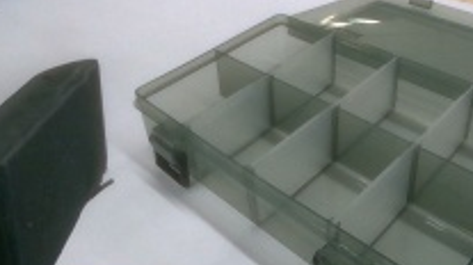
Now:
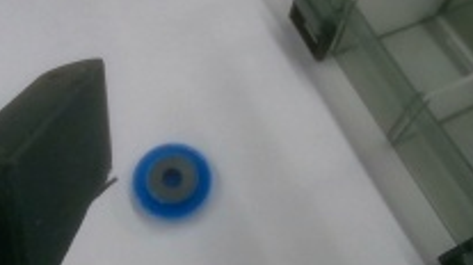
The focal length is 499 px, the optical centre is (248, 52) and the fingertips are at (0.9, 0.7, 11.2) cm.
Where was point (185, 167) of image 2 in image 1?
out of view
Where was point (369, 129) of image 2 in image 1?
[237, 221]
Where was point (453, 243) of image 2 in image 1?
out of view
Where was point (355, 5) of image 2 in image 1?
[190, 130]
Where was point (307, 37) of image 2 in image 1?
[172, 173]
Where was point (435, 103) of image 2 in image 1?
[274, 179]
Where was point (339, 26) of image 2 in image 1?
[188, 152]
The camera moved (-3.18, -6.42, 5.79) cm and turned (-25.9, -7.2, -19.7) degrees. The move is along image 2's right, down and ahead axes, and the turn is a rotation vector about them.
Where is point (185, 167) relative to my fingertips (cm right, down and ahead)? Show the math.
Same point in image 1: out of view, so can't triangulate
Estimated depth ≈ 18.5 cm
Right of the camera = (x − centre x) × depth / focal length = (185 − 248) × 18.5 / 499 = -2.3 cm
Down from the camera = (y − centre y) × depth / focal length = (167 − 52) × 18.5 / 499 = 4.3 cm
Offset = (right, down, depth) − fingertips = (-2.3, 4.3, 18.5) − (0.9, 0.7, 11.2) = (-3.2, 3.6, 7.3) cm
Is that point where the fingertips would close? no
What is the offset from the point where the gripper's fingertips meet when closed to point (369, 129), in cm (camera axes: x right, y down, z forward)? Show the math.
Same point in image 1: (237, 221)
Lens distortion: small
Corrected for the turn = (237, 221) rotated by (25.9, 7.2, 19.7) degrees = (283, -9)
Disparity in y = -9 − 129 = -138 px
Pixels from centre = -9 − 52 = -61 px
Depth = (focal length × move down − pixels from centre × move ahead) / disparity = (499 × (-6.42) − (-61) × 5.79) / (-138) = (-3203.58 − (-353.19)) / (-138) = -2850.39 / (-138) = 20.7 cm
Right of the camera = (x − centre x) × depth / focal length = (369 − 248) × 20.7 / 499 = 5.0 cm
Down from the camera = (y − centre y) × depth / focal length = (129 − 52) × 20.7 / 499 = 3.2 cm
Offset = (right, down, depth) − fingertips = (5.0, 3.2, 20.7) − (0.9, 0.7, 11.2) = (4.1, 2.5, 9.5) cm
Is that point where the fingertips would close? no
